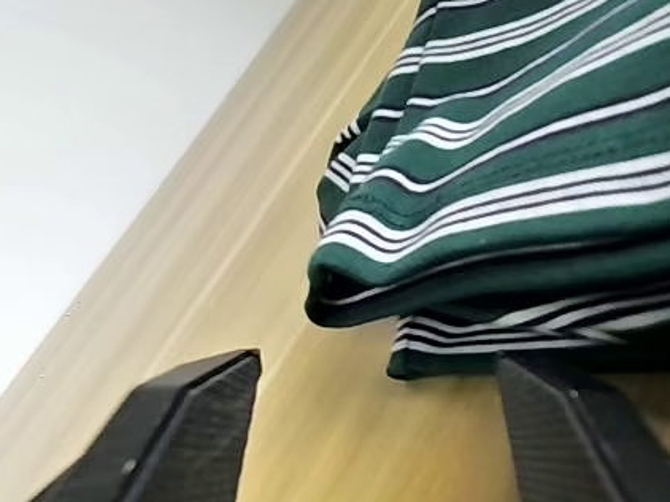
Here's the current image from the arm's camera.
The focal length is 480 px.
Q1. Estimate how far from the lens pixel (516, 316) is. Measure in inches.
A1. About 3.9 inches.

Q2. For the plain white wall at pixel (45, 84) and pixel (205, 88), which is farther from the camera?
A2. Pixel (205, 88).

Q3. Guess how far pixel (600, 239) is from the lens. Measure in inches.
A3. About 3.1 inches.

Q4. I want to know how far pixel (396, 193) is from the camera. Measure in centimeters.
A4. About 12.8 centimeters.

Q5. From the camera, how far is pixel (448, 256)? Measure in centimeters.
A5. About 9.8 centimeters.

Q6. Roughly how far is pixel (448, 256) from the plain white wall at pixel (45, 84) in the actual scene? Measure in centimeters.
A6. About 55.9 centimeters.

